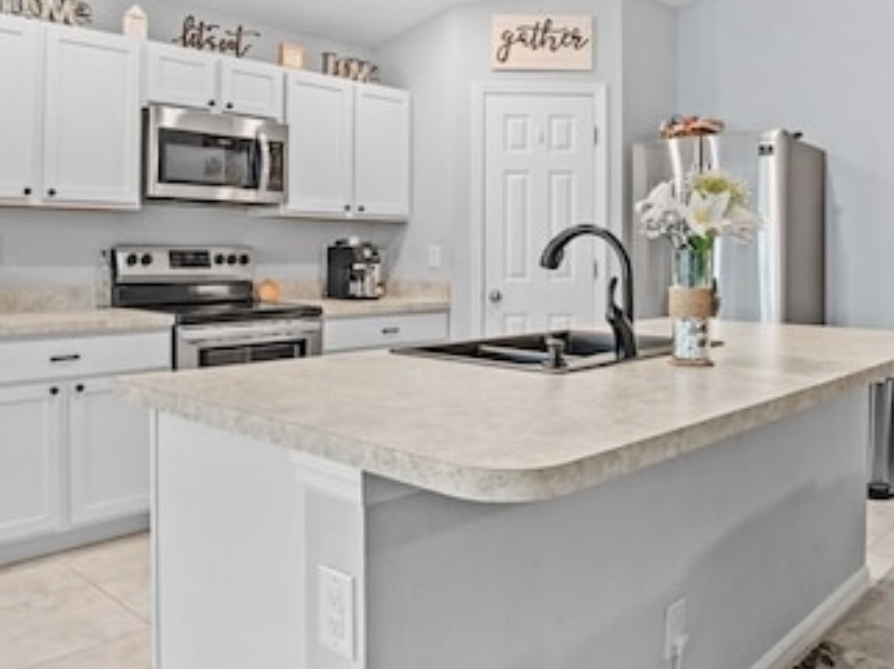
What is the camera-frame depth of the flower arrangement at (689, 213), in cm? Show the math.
Edges: (636, 223), (752, 200)
Real size across the line of sight ≈ 28.8 cm
Size in the image = sqrt((752 - 636)^2 + (223 - 200)^2) = 118 px
Focal length ≈ 850 px
Depth = focal length * real size / size in the image = 850 * 28.8 / 118 = 207.5 cm
